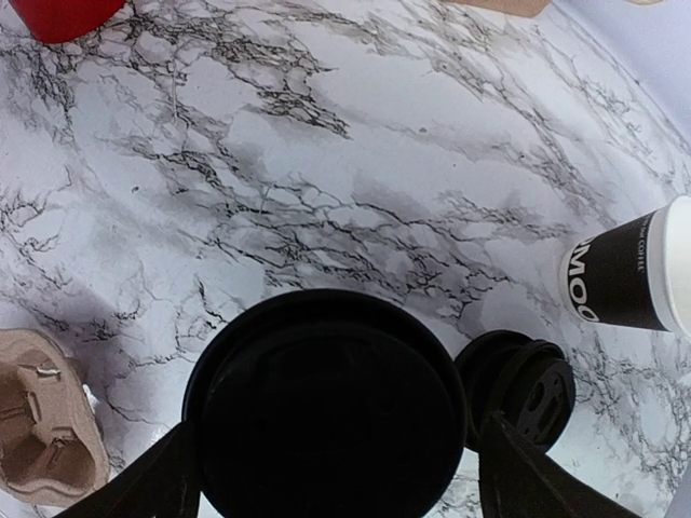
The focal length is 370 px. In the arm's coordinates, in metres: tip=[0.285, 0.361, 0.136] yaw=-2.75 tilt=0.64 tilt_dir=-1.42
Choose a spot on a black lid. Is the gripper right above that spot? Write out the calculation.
Black lid: pixel (325, 404)
Where the gripper would land: (340, 444)
Error right in the picture ≈ -0.005 m
Error up in the picture ≈ 0.014 m
Picture right, in the arm's axes = (cos(yaw), sin(yaw)) = (cos(-2.75), sin(-2.75)) = (-0.924, -0.382)
Picture up, in the arm's axes = (-sin(yaw), cos(yaw)) = (0.382, -0.924)
Move = error right · picture right + error up · picture up = -0.005 · (-0.924, -0.382) + 0.014 · (0.382, -0.924) = (0.010, -0.011) m
New position = tip + move = (0.285, 0.361) + (0.010, -0.011) = (0.295, 0.350) m
Distance to move = √(0.010² + (-0.011)²) = 0.015 m
Lined up (within 0.02 m)? 0.015 < 0.02, so yes
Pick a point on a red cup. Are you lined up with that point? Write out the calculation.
Red cup: pixel (54, 21)
Where the gripper would land: (340, 444)
Error right in the picture ≈ -0.201 m
Error up in the picture ≈ 0.249 m
Picture right, in the arm's axes = (cos(yaw), sin(yaw)) = (cos(-2.75), sin(-2.75)) = (-0.924, -0.382)
Picture up, in the arm's axes = (-sin(yaw), cos(yaw)) = (0.382, -0.924)
Move = error right · picture right + error up · picture up = -0.201 · (-0.924, -0.382) + 0.249 · (0.382, -0.924) = (0.281, -0.153) m
New position = tip + move = (0.285, 0.361) + (0.281, -0.153) = (0.566, 0.208) m
Distance to move = √(0.281² + (-0.153)²) = 0.320 m
Lined up (within 0.02 m)? 0.320 ≥ 0.02, so no
